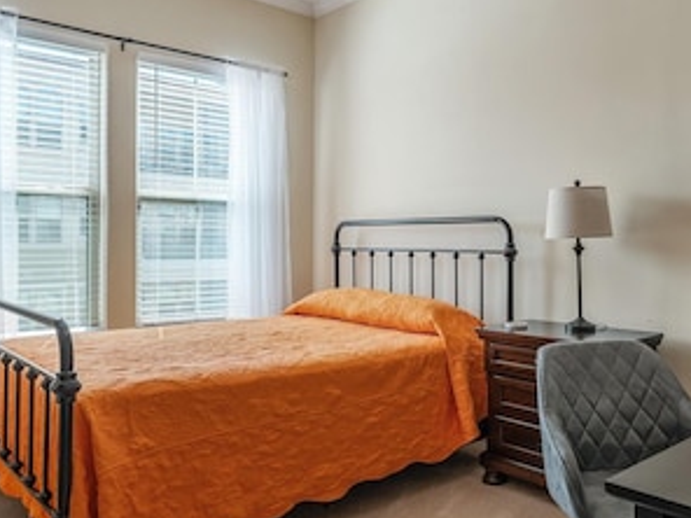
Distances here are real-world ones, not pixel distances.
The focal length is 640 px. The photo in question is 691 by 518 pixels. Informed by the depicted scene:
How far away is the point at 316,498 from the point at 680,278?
69.9 inches

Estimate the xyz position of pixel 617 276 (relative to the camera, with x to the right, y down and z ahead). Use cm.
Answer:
(129, 8, 285)

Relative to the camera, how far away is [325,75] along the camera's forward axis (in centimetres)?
473

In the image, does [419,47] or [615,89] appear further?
[419,47]

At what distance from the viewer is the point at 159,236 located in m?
4.20

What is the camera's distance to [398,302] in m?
3.39

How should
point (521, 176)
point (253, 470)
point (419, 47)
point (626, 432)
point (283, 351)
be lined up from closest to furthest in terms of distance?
point (626, 432)
point (253, 470)
point (283, 351)
point (521, 176)
point (419, 47)

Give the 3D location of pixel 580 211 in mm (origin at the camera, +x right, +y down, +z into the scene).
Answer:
(1029, -209, 2659)

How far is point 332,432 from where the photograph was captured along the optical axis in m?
2.58

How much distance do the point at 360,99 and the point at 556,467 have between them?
10.8 ft

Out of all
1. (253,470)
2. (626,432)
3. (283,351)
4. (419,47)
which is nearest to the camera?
(626,432)

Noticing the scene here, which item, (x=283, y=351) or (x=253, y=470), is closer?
(x=253, y=470)

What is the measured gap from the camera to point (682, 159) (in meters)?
2.60

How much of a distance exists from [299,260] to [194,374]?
2524mm

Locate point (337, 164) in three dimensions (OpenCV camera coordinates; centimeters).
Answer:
(-3, -68, 465)

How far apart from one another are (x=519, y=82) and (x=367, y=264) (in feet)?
5.41

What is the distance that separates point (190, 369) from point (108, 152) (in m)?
2.05

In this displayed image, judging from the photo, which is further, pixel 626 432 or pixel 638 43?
pixel 638 43

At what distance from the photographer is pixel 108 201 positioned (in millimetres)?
3992

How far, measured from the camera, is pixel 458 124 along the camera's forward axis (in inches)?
145

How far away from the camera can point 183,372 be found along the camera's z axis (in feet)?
7.77

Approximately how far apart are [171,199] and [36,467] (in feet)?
7.23

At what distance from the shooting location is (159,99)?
13.7ft
